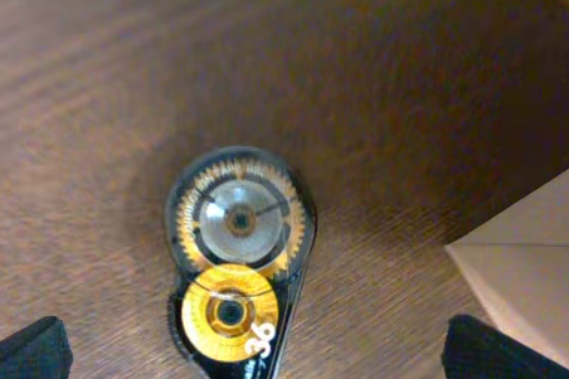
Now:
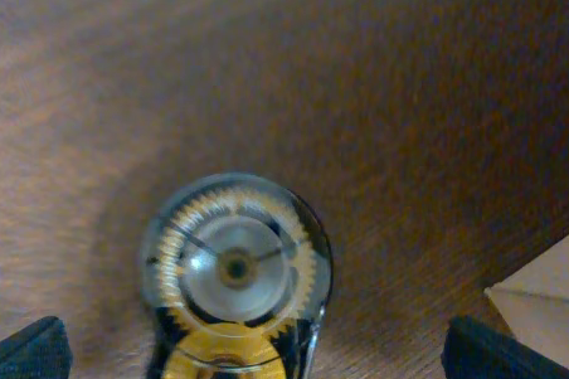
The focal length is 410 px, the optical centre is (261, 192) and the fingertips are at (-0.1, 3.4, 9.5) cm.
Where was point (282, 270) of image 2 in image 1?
[277, 223]
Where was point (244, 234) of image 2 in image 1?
[247, 194]
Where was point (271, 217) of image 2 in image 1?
[268, 180]
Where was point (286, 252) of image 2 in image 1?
[280, 209]
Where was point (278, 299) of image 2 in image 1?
[273, 246]
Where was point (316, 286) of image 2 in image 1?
[304, 238]
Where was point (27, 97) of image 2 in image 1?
[72, 85]
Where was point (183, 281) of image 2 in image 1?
[198, 232]
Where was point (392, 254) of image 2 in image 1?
[368, 215]
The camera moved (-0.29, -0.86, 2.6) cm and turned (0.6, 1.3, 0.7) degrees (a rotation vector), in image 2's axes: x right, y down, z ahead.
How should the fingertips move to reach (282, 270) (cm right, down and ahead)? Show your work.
Match in image 1: (277, 223)
Lens distortion: small
With the camera's turn undone = (277, 223) rotated by (-0.6, -1.3, -0.7) degrees = (268, 227)
Disparity in y = 227 - 270 = -43 px
Pixels from centre = 227 - 192 = 35 px
Depth = (focal length * move down - pixels from centre * move ahead) / disparity = (410 * (-0.86) - 35 * 2.6) / (-43) = (-352.6 - 91) / (-43) = -443.6 / (-43) = 10.3 cm
Right of the camera = (x - centre x) * depth / focal length = (282 - 261) * 10.3 / 410 = 0.5 cm
Down from the camera = (y - centre y) * depth / focal length = (270 - 192) * 10.3 / 410 = 2.0 cm
From the fingertips = (right, down, depth) - fingertips = (0.5, 2.0, 10.3) - (-0.1, 3.4, 9.5) = (0.6, -1.4, 0.8) cm
Between the fingers? maybe
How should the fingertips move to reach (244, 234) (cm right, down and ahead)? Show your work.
Match in image 1: (247, 194)
Lens distortion: small
With the camera's turn undone = (247, 194) rotated by (-0.6, -1.3, -0.7) degrees = (238, 199)
Disparity in y = 199 - 234 = -35 px
Pixels from centre = 199 - 192 = 7 px
Depth = (focal length * move down - pixels from centre * move ahead) / disparity = (410 * (-0.86) - 7 * 2.6) / (-35) = (-352.6 - 18.2) / (-35) = -370.8 / (-35) = 10.6 cm
Right of the camera = (x - centre x) * depth / focal length = (244 - 261) * 10.6 / 410 = -0.4 cm
Down from the camera = (y - centre y) * depth / focal length = (234 - 192) * 10.6 / 410 = 1.1 cm
From the fingertips = (right, down, depth) - fingertips = (-0.4, 1.1, 10.6) - (-0.1, 3.4, 9.5) = (-0.3, -2.3, 1.1) cm
Between the fingers? no
